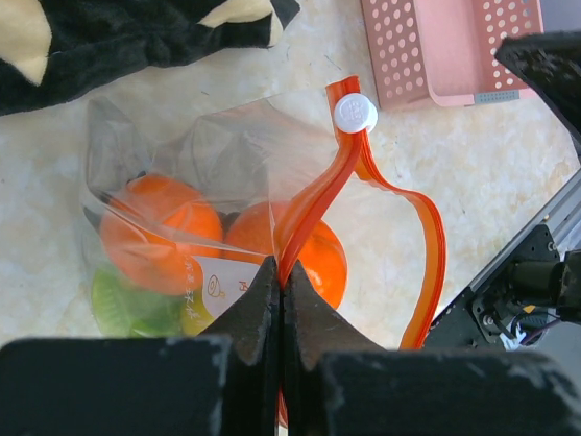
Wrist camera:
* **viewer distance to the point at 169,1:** 10.4 in
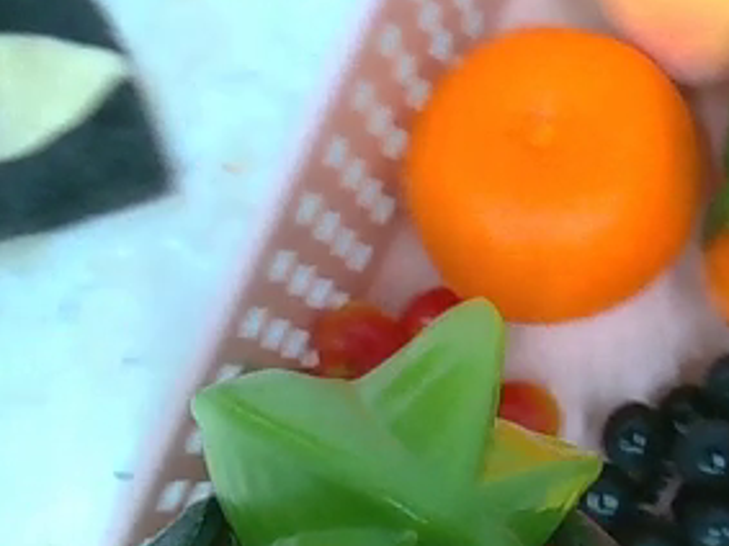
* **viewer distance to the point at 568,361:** 11.3 in
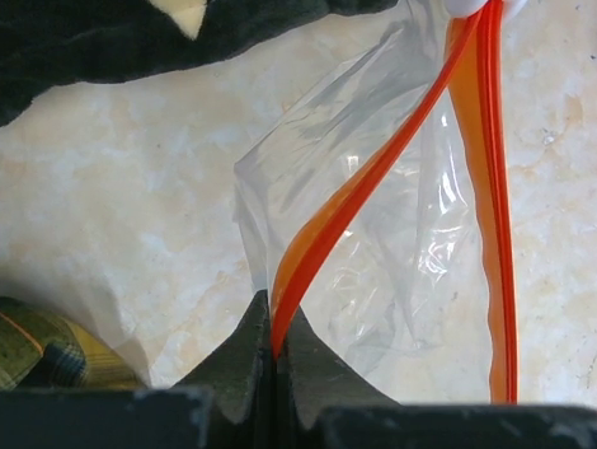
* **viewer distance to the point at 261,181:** 13.6 in
